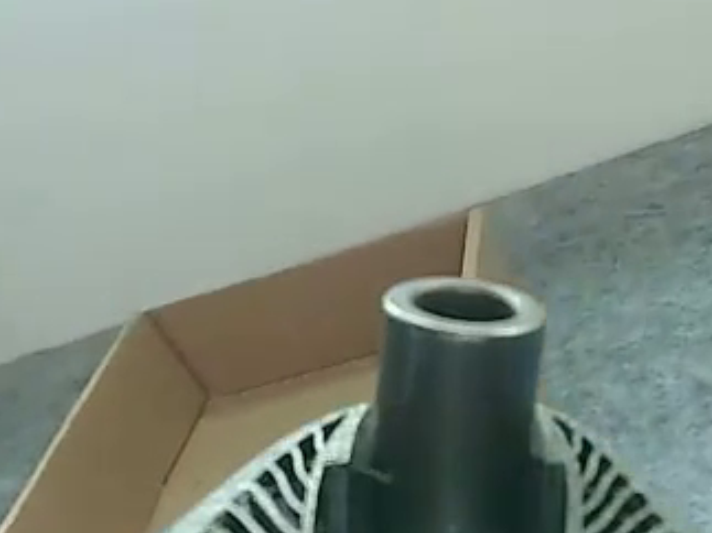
Q: How far does pixel x=221, y=254 lie from the point of view of this shot? Answer in cm. Roughly is fine. Just the number.
A: 52
Q: How far does the box @ x=168, y=421 lie from the point of view of this shot? Answer in cm. Roughly is fine. Just the number.
A: 41
Q: How far does pixel x=554, y=3 lie from the point of view of this shot? Answer in cm. Roughly is fine. Just the number.
A: 42
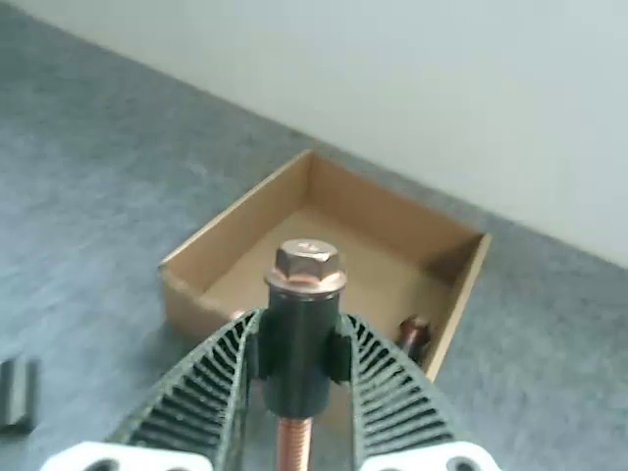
Q: How far does the copper-coloured hex bolt @ x=305, y=268 lie from the point of view of this shot? Answer in cm. Roughly is fine. Just the number.
A: 11
Q: How far does the black cylindrical sleeve @ x=296, y=368 lie from the point of view of this shot? Answer in cm. Roughly is fine. Just the number.
A: 11
Q: How far does pixel x=375, y=129 lie from the point of view of this shot? Answer in cm. Roughly is fine. Just the number.
A: 42
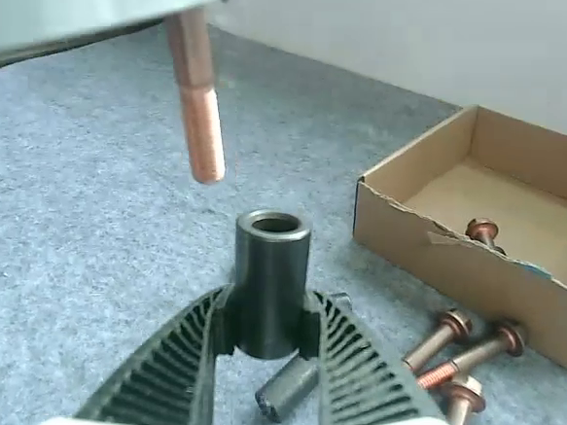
Q: How far does the black sleeve @ x=272, y=257 lie from the point of view of this shot? Answer in cm. Roughly is fine. Just the number.
A: 10
Q: How far does pixel x=111, y=362 lie from the point of view of this shot? Answer in cm. Roughly is fine. Just the number.
A: 23
Q: How far does pixel x=154, y=313 lie from the point of view of this shot? Answer in cm. Roughly is fine. Just the number.
A: 26
